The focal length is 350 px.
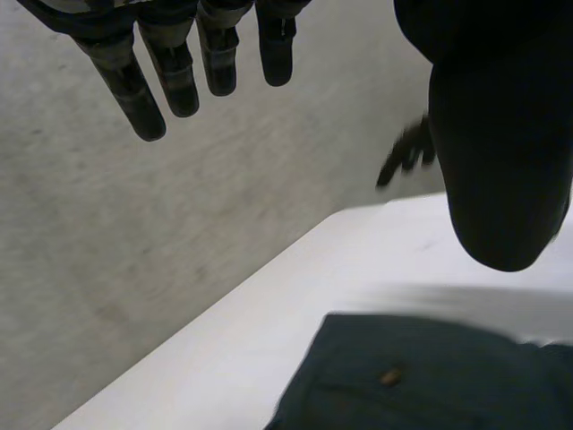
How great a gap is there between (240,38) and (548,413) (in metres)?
0.89

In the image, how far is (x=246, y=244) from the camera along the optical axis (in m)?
0.81

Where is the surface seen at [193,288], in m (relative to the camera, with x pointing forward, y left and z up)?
(0.719, 0.191, -0.143)

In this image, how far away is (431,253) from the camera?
0.55 meters

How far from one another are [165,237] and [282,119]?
1.435 ft

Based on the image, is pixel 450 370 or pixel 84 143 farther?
pixel 84 143

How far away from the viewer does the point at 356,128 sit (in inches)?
44.24

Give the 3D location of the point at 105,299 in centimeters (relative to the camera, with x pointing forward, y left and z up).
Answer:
(61.0, 31.8, -14.3)

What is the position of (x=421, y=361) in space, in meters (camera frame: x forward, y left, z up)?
(0.329, -0.126, -0.135)

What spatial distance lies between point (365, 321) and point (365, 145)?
80.9cm

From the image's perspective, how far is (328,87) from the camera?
1047 mm

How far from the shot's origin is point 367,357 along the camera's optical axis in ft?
1.19

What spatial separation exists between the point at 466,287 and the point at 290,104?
0.68m

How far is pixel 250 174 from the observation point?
0.84 meters

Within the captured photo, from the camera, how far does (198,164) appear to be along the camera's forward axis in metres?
0.75

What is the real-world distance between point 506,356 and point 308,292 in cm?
33.7

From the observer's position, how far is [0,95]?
0.54 metres

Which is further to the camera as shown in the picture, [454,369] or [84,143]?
[84,143]

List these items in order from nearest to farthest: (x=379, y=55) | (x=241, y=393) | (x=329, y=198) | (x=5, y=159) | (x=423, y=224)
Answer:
(x=241, y=393)
(x=5, y=159)
(x=423, y=224)
(x=329, y=198)
(x=379, y=55)

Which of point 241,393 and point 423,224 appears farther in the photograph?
point 423,224

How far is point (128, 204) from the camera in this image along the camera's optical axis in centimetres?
64.9

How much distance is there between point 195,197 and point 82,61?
315 mm

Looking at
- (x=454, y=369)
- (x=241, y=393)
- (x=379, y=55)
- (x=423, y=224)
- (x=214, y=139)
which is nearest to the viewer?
(x=454, y=369)
